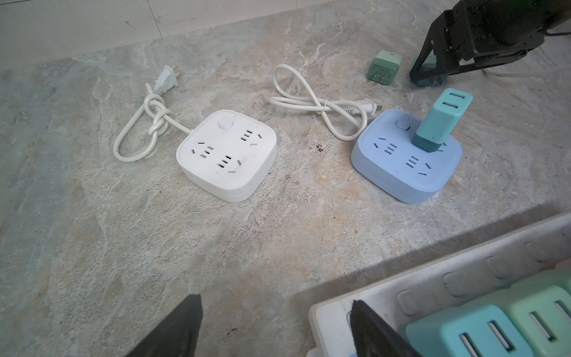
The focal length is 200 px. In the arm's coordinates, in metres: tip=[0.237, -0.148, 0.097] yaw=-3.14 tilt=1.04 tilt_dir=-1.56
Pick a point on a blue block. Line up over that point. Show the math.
Blue block: pixel (462, 329)
Going straight down, the gripper lands at: (274, 316)
Offset right in the image ≈ 0.099 m
Offset up in the image ≈ -0.010 m
Image right, in the arm's axes = (cos(yaw), sin(yaw)) = (cos(-3.14), sin(-3.14)) = (-1.000, -0.002)
Image up, in the arm's axes = (-sin(yaw), cos(yaw)) = (0.002, -1.000)
Move = offset right × image right + offset up × image up = 0.099 × (-1.000, -0.002) + (-0.010) × (0.002, -1.000) = (-0.099, 0.010) m
New position = tip + move = (0.237, -0.148) + (-0.099, 0.010) = (0.138, -0.138) m
Length of the move = √((-0.099)² + 0.010²) = 0.100 m
Already lined up (within 0.02 m)? 0.100 ≥ 0.02, so no
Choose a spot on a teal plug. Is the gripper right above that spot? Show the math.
Teal plug: pixel (445, 114)
Going straight down, the gripper lands at: (274, 316)
Offset right in the image ≈ 0.162 m
Offset up in the image ≈ 0.147 m
Image right, in the arm's axes = (cos(yaw), sin(yaw)) = (cos(-3.14), sin(-3.14)) = (-1.000, -0.002)
Image up, in the arm's axes = (-sin(yaw), cos(yaw)) = (0.002, -1.000)
Move = offset right × image right + offset up × image up = 0.162 × (-1.000, -0.002) + 0.147 × (0.002, -1.000) = (-0.162, -0.147) m
New position = tip + move = (0.237, -0.148) + (-0.162, -0.147) = (0.075, -0.295) m
Length of the move = √((-0.162)² + (-0.147)²) = 0.219 m
Lined up (within 0.02 m)? 0.219 ≥ 0.02, so no
